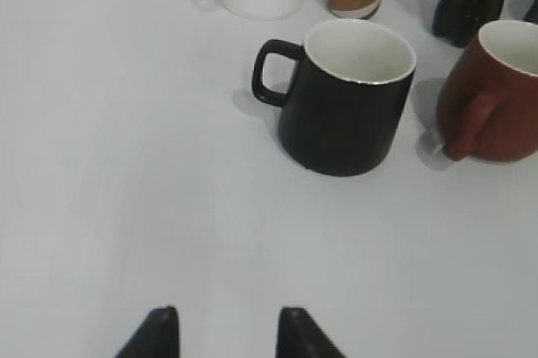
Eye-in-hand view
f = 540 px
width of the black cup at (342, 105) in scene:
11.5 cm
